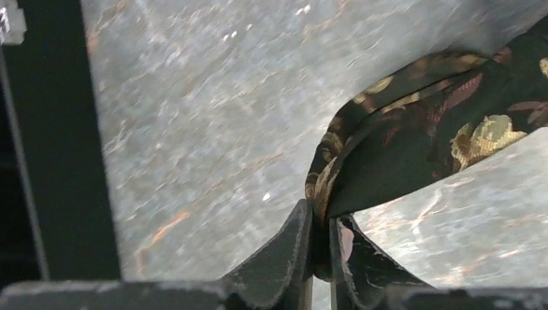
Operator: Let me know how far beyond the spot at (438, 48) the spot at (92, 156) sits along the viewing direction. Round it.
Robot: Roughly 12 centimeters.
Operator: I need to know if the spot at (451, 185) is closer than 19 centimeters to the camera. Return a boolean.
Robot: False
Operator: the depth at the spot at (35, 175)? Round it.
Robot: Roughly 33 centimeters.
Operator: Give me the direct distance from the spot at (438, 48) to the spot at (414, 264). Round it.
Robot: Roughly 17 centimeters.
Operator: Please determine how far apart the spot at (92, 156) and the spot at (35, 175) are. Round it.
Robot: Roughly 6 centimeters.
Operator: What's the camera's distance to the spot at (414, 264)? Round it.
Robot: Roughly 31 centimeters.
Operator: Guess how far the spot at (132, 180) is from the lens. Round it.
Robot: Roughly 39 centimeters.
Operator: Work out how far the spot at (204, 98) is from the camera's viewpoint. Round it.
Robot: Roughly 34 centimeters.
